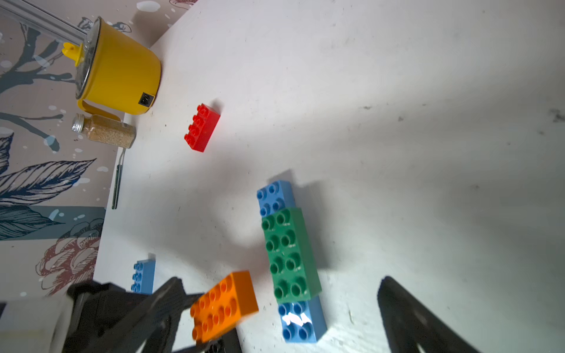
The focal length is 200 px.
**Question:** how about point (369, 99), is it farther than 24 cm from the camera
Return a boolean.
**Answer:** false

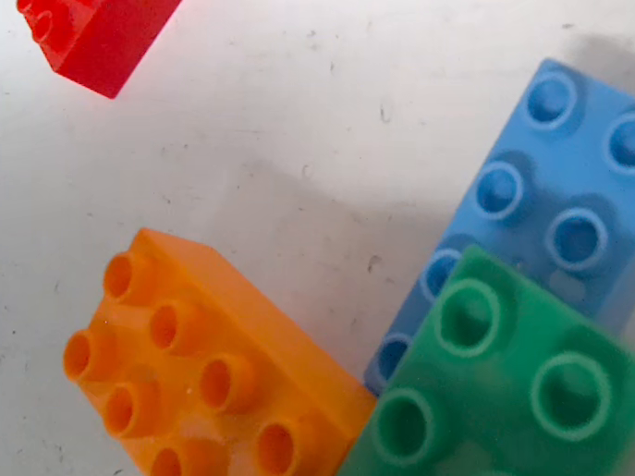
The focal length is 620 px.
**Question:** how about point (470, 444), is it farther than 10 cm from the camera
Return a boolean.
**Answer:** false

